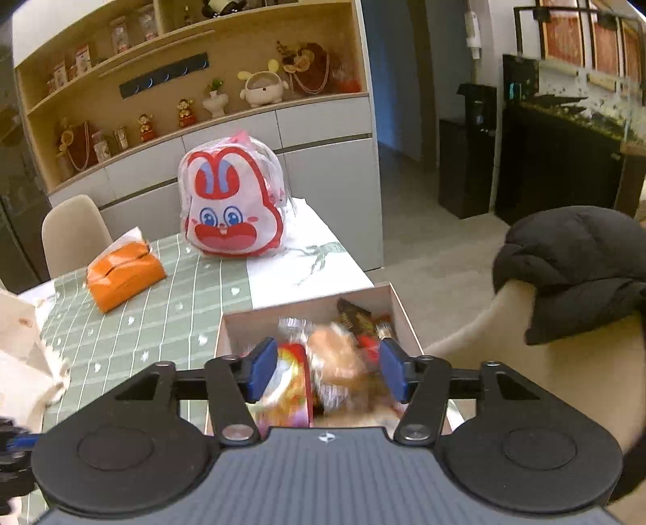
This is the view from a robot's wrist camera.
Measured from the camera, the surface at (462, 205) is 204.0 centimetres away.
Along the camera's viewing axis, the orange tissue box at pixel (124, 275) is 46.6 centimetres out.
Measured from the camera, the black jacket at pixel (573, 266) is 35.2 centimetres away.
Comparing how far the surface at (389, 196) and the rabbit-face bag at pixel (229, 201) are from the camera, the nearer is the rabbit-face bag at pixel (229, 201).
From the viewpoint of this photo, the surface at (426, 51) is 218.2 centimetres away.
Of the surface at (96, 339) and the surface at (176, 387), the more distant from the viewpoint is the surface at (96, 339).
